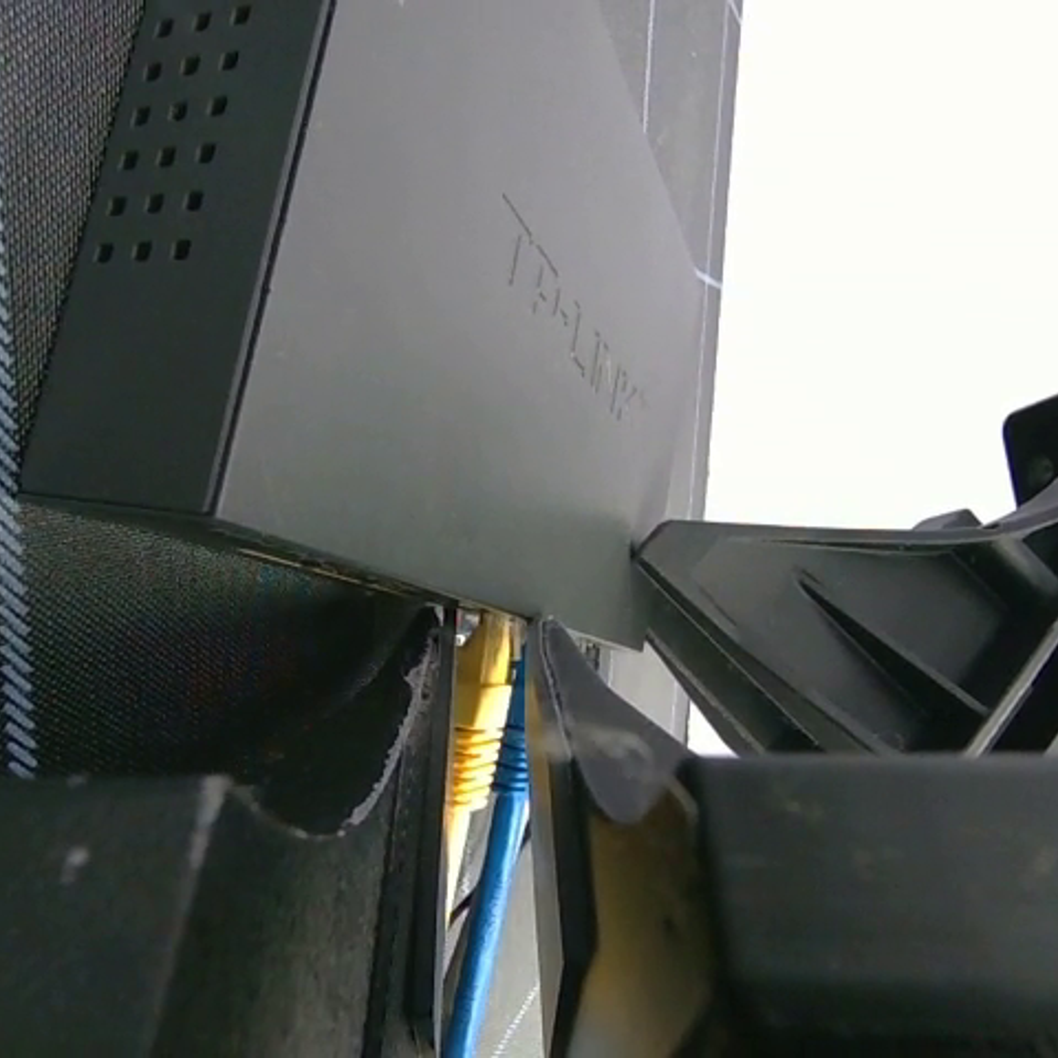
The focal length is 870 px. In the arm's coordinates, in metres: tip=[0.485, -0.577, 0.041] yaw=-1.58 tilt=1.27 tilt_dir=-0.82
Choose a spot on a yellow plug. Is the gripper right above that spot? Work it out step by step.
Yellow plug: pixel (486, 710)
Going straight down, the gripper lands at: (401, 629)
Error right in the image ≈ -0.006 m (measured parallel to the ground, though from here the point appears right of the landing spot)
Error up in the image ≈ -0.010 m
Image right, in the arm's axes = (cos(yaw), sin(yaw)) = (cos(-1.58), sin(-1.58)) = (-0.009, -1.000)
Image up, in the arm's axes = (-sin(yaw), cos(yaw)) = (1.000, -0.009)
Move = error right × image right + error up × image up = -0.006 × (-0.009, -1.000) + (-0.010) × (1.000, -0.009) = (-0.010, 0.006) m
Goal = tip + move = (0.485, -0.577) + (-0.010, 0.006) = (0.475, -0.571) m
Distance to move = √((-0.010)² + 0.006²) = 0.012 m
Lined up (within 0.02 m)? 0.012 < 0.02, so yes
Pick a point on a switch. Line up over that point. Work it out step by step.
Switch: pixel (441, 331)
Going straight down, the gripper lands at: (401, 629)
Error right in the image ≈ -0.038 m (measured parallel to the ground, though from here the point appears right of the landing spot)
Error up in the image ≈ 0.050 m
Image right, in the arm's axes = (cos(yaw), sin(yaw)) = (cos(-1.58), sin(-1.58)) = (-0.009, -1.000)
Image up, in the arm's axes = (-sin(yaw), cos(yaw)) = (1.000, -0.009)
Move = error right × image right + error up × image up = -0.038 × (-0.009, -1.000) + 0.050 × (1.000, -0.009) = (0.050, 0.038) m
Goal = tip + move = (0.485, -0.577) + (0.050, 0.038) = (0.535, -0.539) m
Distance to move = √(0.050² + 0.038²) = 0.063 m
Already lined up (within 0.02 m)? 0.063 ≥ 0.02, so no
